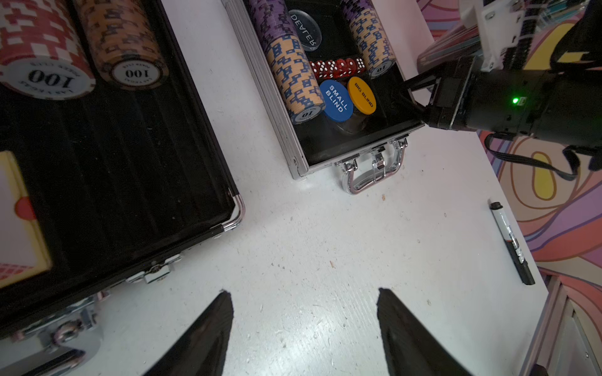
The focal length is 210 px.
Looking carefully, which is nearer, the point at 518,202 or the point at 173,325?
the point at 173,325

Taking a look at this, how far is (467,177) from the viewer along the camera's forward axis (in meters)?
0.369

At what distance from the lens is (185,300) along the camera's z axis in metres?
0.156

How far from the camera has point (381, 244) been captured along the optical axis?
24.9cm

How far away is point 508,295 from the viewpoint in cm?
34.6

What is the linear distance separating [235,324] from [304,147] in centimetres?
16.3

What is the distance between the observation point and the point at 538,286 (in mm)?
397

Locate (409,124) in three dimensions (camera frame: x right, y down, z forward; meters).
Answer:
(0.142, -0.075, 0.278)

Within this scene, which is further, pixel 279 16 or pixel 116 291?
pixel 279 16

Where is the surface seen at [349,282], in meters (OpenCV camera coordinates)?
(0.050, 0.096, 0.220)

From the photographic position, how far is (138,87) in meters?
0.161

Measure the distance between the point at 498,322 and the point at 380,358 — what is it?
240mm

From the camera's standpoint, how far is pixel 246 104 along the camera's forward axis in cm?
21.1

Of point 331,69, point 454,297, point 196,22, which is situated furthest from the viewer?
point 454,297

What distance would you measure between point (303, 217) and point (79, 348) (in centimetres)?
16.6

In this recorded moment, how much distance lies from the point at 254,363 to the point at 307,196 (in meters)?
0.139

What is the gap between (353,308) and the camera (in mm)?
216
